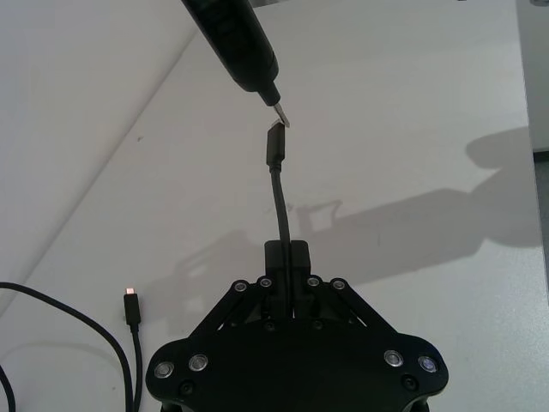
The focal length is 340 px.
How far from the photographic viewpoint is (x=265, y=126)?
0.422 metres

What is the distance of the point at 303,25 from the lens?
611 mm

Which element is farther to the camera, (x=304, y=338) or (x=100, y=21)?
(x=100, y=21)

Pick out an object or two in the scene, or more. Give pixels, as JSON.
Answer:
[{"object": "slim plug", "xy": [274, 143]}]

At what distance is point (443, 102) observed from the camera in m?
0.389

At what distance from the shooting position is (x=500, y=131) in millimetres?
342

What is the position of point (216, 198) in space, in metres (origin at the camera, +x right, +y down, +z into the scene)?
(-0.059, -0.009, 0.353)

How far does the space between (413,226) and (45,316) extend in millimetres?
333

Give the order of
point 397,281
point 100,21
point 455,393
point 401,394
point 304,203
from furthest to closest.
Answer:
point 100,21, point 304,203, point 397,281, point 455,393, point 401,394

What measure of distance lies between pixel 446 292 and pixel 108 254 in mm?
301

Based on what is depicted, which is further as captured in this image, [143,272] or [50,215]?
[50,215]

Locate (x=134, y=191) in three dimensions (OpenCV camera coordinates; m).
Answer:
(-0.159, -0.018, 0.385)

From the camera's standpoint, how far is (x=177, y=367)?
0.101 meters

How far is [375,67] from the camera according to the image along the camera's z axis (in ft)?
1.529

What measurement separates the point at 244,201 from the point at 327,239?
96mm

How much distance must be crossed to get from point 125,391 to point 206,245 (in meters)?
0.129

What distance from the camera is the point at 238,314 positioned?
138 mm

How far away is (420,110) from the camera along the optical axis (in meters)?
0.388
